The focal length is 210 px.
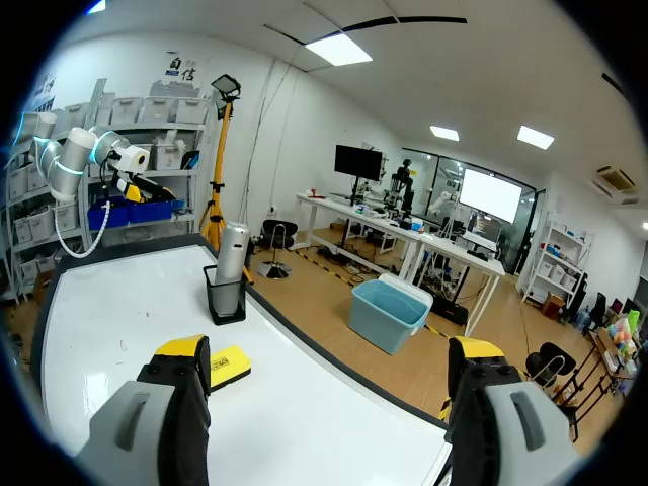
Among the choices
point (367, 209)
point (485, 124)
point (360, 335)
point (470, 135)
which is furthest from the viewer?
point (470, 135)

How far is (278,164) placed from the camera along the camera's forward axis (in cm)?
282.9

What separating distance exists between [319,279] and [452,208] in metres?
1.966

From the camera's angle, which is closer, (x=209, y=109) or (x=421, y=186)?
(x=209, y=109)

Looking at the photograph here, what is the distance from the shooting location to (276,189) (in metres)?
2.973

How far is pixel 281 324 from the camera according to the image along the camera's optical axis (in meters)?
0.423

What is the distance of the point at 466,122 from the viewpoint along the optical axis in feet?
8.854

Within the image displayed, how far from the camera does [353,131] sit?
3.704 metres

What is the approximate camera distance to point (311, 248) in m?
3.041

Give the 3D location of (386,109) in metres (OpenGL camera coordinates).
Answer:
(1.137, 2.749, -3.503)

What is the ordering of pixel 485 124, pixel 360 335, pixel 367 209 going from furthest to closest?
pixel 485 124, pixel 367 209, pixel 360 335

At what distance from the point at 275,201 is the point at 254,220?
428 mm

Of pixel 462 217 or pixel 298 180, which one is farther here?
pixel 298 180

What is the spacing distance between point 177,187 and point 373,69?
2.836 m

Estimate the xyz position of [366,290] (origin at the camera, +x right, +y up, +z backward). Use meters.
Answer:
(0.287, -0.329, -1.629)

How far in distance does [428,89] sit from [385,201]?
193.8 cm

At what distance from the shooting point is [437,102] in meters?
2.485

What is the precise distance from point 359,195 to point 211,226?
2.232m

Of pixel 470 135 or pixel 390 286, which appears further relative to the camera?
pixel 470 135

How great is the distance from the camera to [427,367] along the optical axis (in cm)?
125.9

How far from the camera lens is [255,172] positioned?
259.8 centimetres

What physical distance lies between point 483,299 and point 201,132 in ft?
12.776

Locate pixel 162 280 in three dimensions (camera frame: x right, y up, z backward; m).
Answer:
(-0.437, -0.087, -0.431)
